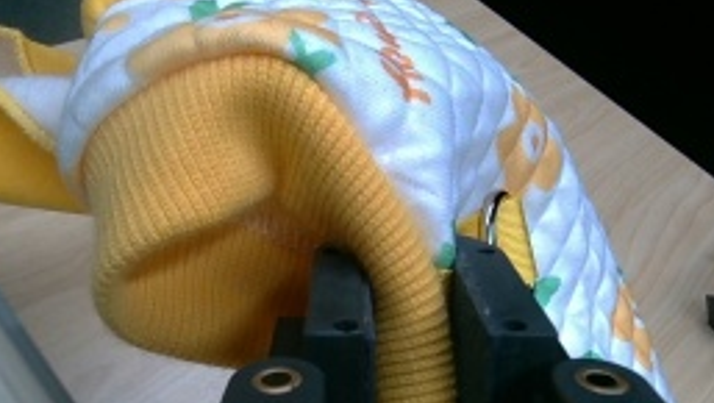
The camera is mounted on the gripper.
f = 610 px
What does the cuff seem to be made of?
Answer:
Ribbed knit fabric
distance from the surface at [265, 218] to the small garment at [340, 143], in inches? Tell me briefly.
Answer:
Approximately 0.7 inches.
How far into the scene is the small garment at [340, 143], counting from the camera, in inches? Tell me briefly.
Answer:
Approximately 3.5 inches.
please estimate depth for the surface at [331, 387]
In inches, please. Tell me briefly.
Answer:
Depth: 3.0 inches.
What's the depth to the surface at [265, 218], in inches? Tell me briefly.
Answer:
That's 3.8 inches.
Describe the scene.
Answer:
Two black gripper jaws are closed around the yellow ribbed edge of a quilted fabric item. The fabric is white with orange flower-like shapes, green leafy shapes and some orange lettering, and a metal ring shows near the right jaw. It rests on a light wood-look surface, with a dark area beyond it.
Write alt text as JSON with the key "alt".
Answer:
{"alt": "A black gripper holding the yellow ribbed edge of a white quilted fabric item with an orange and green print"}
